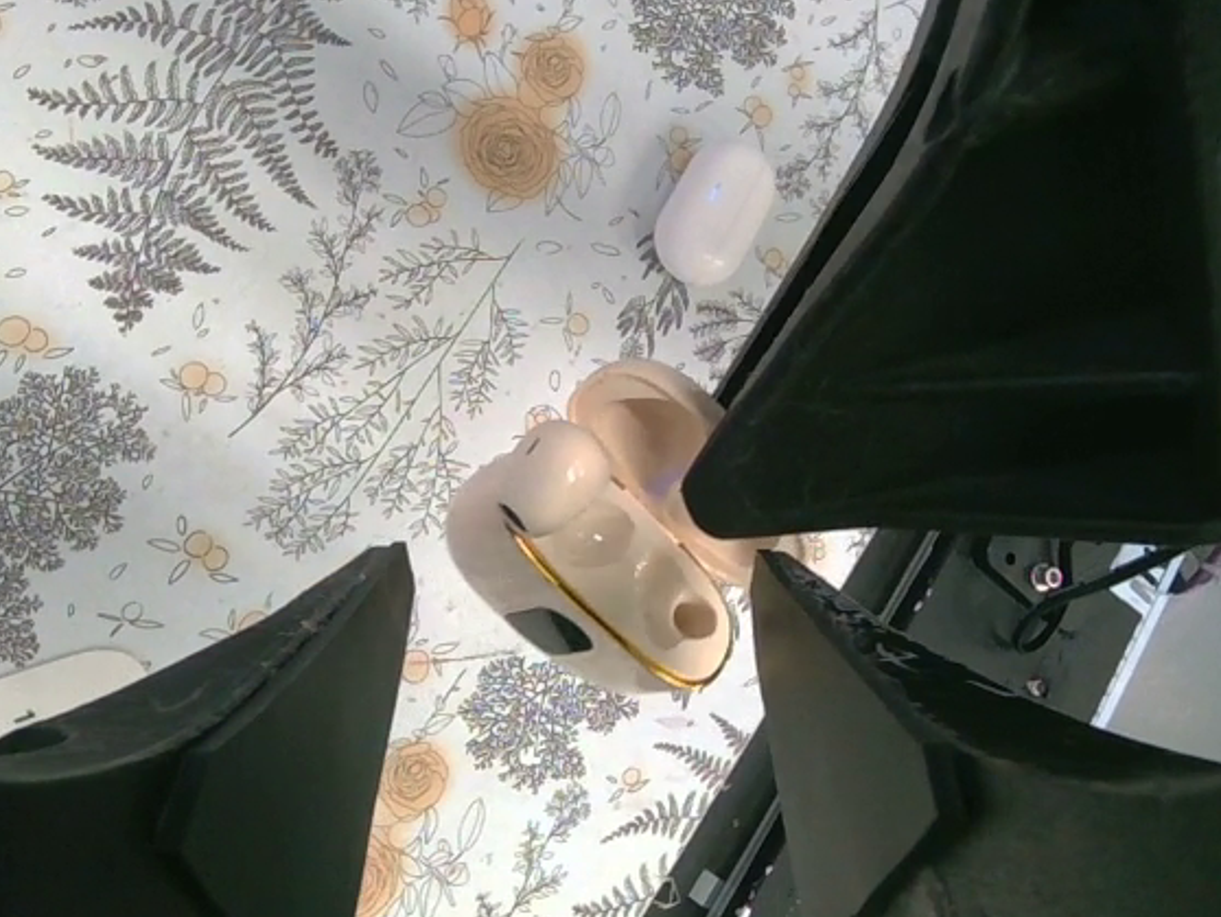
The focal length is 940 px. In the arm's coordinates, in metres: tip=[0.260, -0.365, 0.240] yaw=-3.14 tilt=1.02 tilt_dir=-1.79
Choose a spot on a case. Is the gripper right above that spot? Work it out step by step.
Case: at (602, 565)
Where the gripper would land: (575, 570)
Offset right in the image ≈ 0.005 m
Offset up in the image ≈ 0.001 m
Image right, in the arm's axes = (cos(yaw), sin(yaw)) = (cos(-3.14), sin(-3.14)) = (-1.000, -0.002)
Image up, in the arm's axes = (-sin(yaw), cos(yaw)) = (0.002, -1.000)
Move = offset right × image right + offset up × image up = 0.005 × (-1.000, -0.002) + 0.001 × (0.002, -1.000) = (-0.005, -0.001) m
Target = tip + move = (0.260, -0.365) + (-0.005, -0.001) = (0.255, -0.366) m
Distance to move = √((-0.005)² + (-0.001)²) = 0.005 m
Lined up (within 0.02 m)? 0.005 < 0.02, so yes
